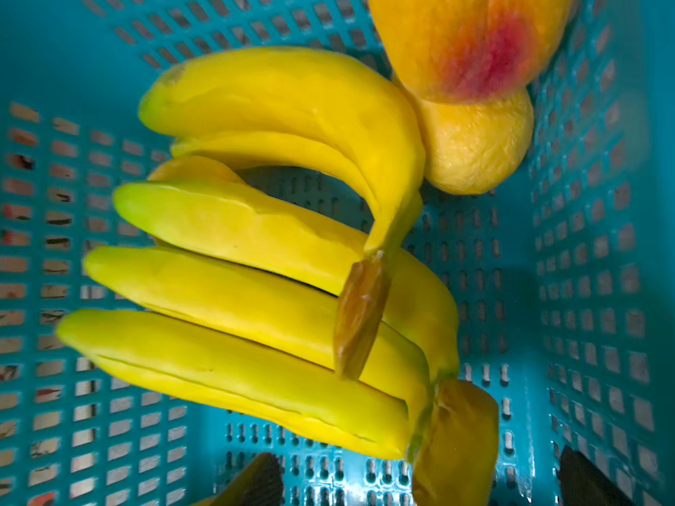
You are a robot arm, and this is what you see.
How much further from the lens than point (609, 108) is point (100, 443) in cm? 11.5 centimeters
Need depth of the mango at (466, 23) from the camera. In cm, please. 9.2 centimeters
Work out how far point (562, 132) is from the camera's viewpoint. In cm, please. 11.7 centimeters
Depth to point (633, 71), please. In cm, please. 7.3 centimeters
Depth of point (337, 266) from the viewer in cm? 14.7 centimeters
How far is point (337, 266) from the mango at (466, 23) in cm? 9.0 centimeters
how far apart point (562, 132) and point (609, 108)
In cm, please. 3.4 centimeters
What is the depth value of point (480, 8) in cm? 9.0 centimeters
